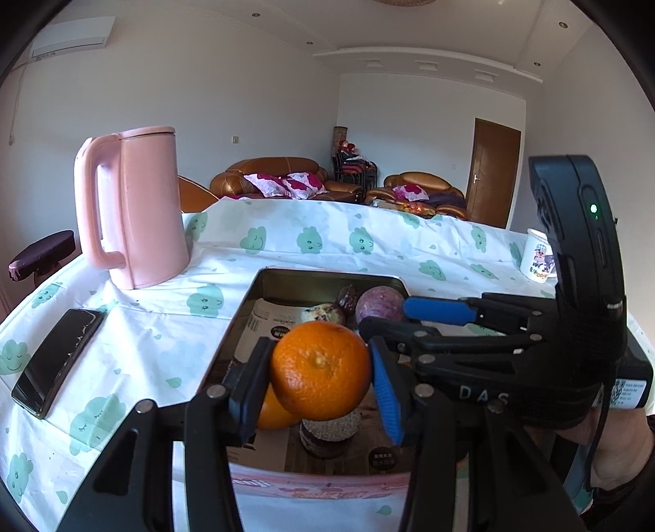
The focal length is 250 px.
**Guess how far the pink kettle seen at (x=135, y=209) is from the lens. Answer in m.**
roughly 0.24 m

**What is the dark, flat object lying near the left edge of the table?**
It is a smartphone.

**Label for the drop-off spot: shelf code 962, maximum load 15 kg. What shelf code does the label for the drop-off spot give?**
The label gives shelf code 962.

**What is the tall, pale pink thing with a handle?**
It is an electric kettle.

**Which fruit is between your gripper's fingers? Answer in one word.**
Orange

